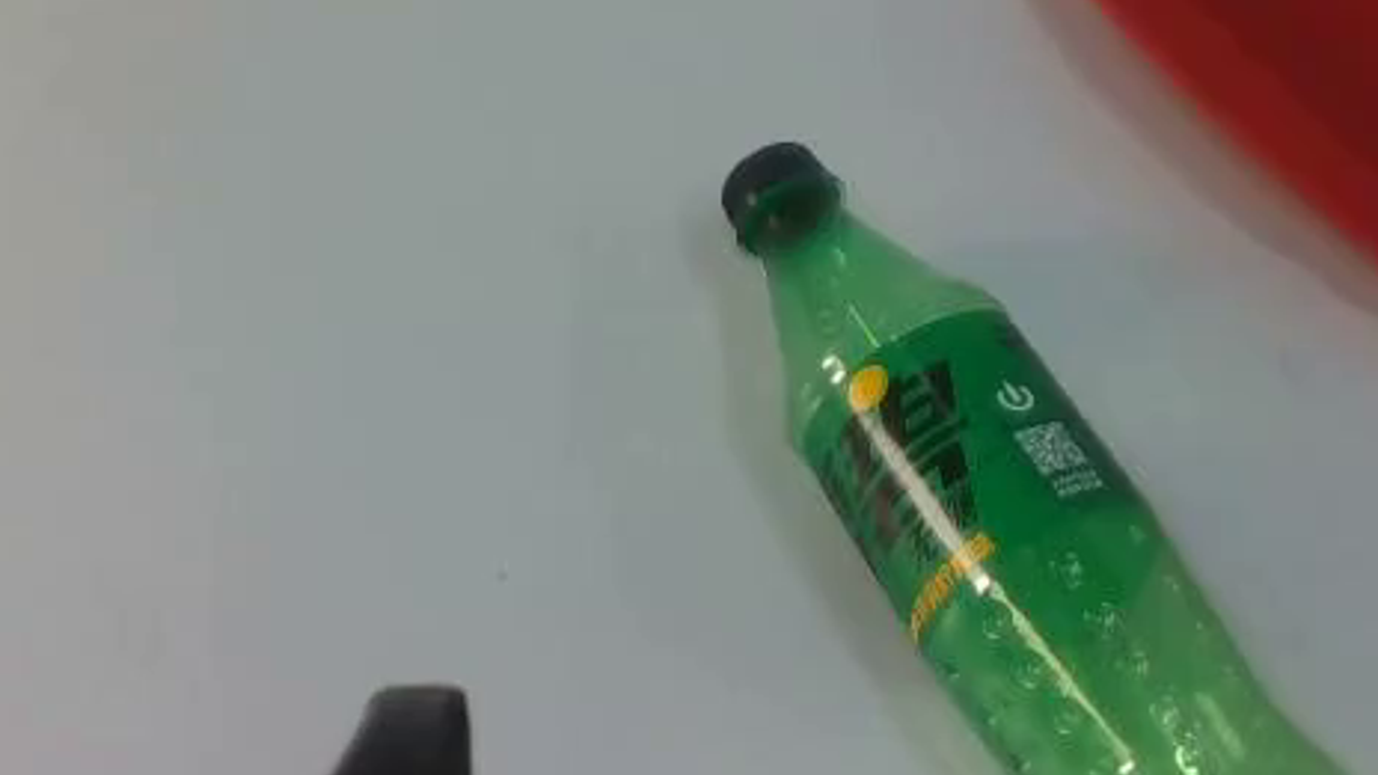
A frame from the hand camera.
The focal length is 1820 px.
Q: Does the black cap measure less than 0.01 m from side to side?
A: no
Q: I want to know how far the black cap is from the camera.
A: about 0.480 m
